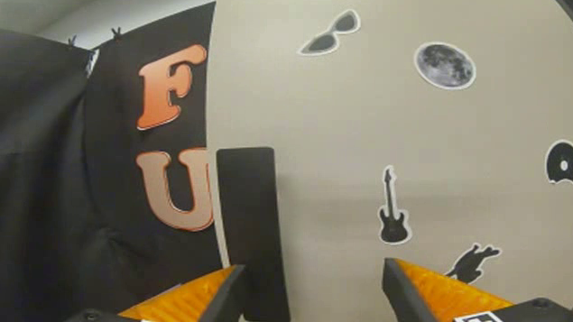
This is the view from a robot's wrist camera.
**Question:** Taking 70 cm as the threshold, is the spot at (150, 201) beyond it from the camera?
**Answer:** Yep

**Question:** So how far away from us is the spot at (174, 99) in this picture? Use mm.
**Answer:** The estimated depth of the spot at (174, 99) from the camera is 957 mm.

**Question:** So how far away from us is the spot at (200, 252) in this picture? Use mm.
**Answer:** The spot at (200, 252) has a depth from the camera of 937 mm.

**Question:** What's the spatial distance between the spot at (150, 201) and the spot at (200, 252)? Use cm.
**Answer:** Straight-line distance, the spot at (150, 201) to the spot at (200, 252): 28.9 cm.

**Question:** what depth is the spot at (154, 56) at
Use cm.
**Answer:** The spot at (154, 56) lies at roughly 100.6 cm from the camera.

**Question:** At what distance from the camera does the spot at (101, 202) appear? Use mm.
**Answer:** Relative to the camera, the spot at (101, 202) sits at a depth of 1080 mm.

